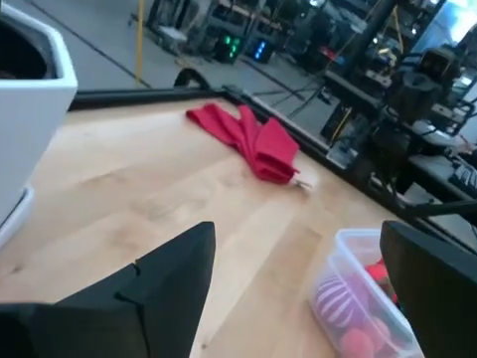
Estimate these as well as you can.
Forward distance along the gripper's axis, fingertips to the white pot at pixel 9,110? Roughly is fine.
Approx. 0.05 metres.
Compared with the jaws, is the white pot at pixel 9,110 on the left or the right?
Pretty sure it's left.
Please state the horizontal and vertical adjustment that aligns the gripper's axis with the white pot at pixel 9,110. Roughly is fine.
Move the gripper 0.13 metres to the left and 0.04 metres up.
